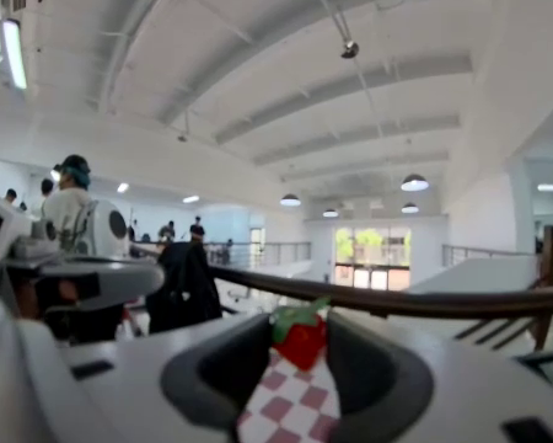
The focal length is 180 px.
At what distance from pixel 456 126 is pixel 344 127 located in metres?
2.57

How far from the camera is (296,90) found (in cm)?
305.2

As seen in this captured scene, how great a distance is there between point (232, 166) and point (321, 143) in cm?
269.3

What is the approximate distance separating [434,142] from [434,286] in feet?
13.73

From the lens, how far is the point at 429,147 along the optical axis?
12.449 ft

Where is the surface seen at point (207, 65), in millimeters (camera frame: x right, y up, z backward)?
(-1157, 2464, -2400)

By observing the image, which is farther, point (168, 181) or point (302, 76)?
point (168, 181)

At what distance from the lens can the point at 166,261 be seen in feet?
2.94

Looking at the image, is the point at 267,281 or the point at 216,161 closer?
the point at 267,281

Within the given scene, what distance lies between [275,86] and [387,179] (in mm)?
4855

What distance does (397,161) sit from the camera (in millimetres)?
4644

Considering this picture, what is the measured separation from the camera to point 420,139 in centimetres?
358.3

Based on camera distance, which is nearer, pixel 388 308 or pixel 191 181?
pixel 388 308

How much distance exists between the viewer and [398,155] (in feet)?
15.06

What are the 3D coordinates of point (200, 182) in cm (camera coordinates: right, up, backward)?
(-207.9, 105.9, -490.7)

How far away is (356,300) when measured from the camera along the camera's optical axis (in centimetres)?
52.1

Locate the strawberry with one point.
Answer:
(302, 341)

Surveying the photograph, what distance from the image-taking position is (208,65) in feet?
7.87
